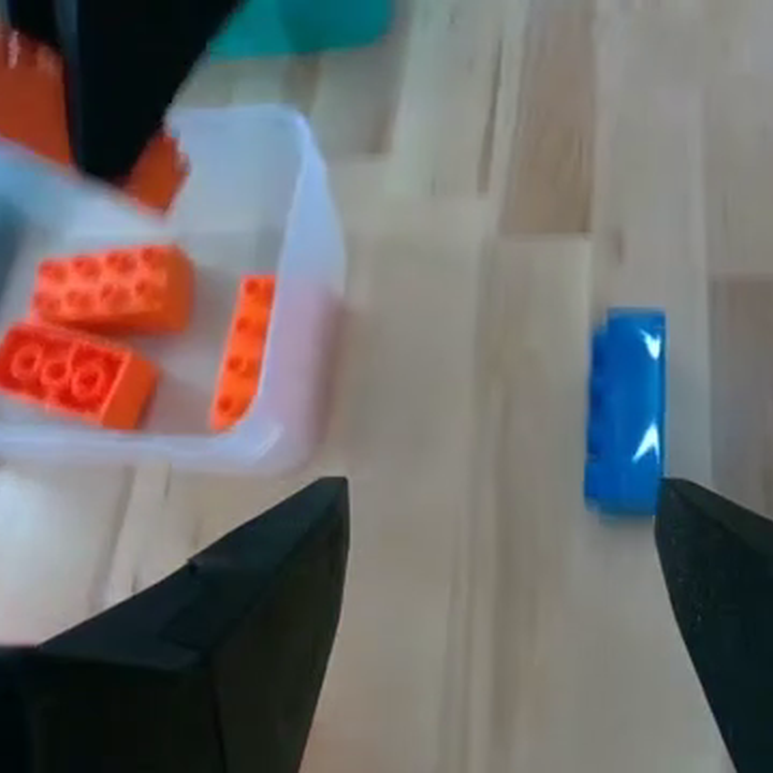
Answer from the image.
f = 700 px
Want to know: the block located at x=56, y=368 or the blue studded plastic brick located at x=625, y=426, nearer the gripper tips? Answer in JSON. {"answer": "blue studded plastic brick"}
